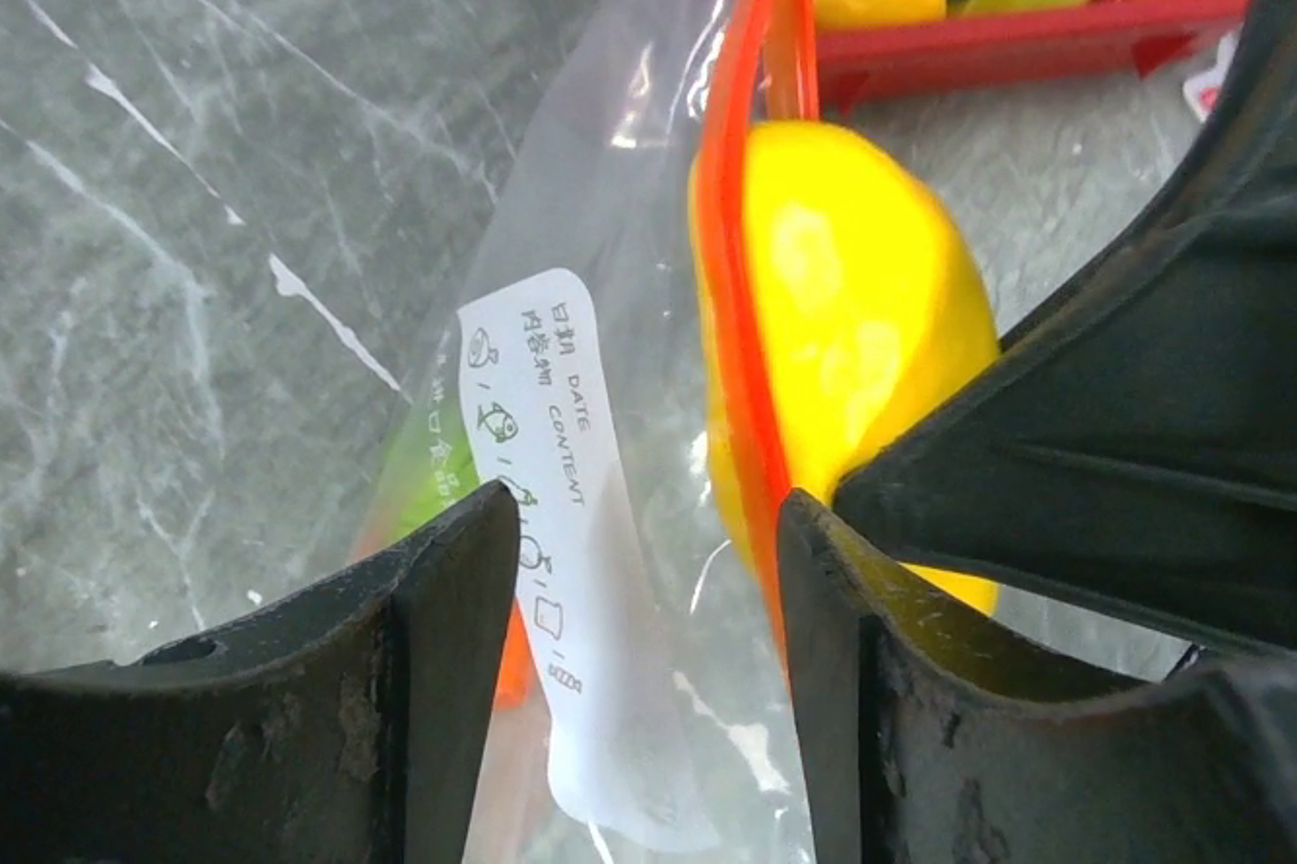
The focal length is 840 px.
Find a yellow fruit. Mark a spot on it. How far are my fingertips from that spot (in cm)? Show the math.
Where the fingertips would meet: pixel (643, 501), depth ≈ 14.9 cm
Yellow fruit: pixel (870, 299), depth ≈ 15.2 cm
Ahead = object depth − fingertip depth = 15.2 − 14.9 = 0.3 cm
Right of the fingertips ≈ 4.1 cm
Down from the fingertips ≈ -3.6 cm
Straight-line distance = √(ahead² + right² + down²) = √(0.3² + 4.1² + (-3.6)²) = 5.5 cm
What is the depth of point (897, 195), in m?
0.158
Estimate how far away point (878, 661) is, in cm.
7.8
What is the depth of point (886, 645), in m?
0.079
